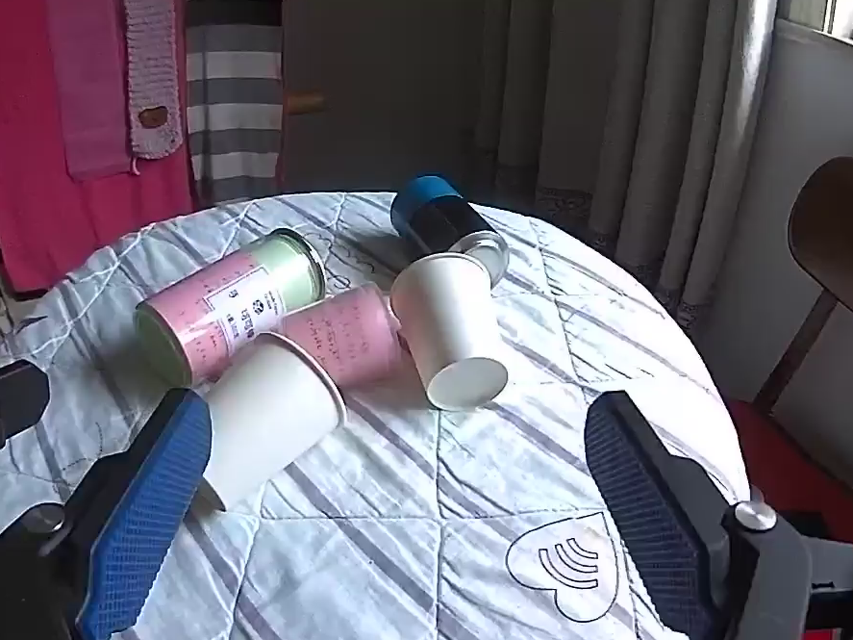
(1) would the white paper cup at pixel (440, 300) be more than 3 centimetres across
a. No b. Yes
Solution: b.
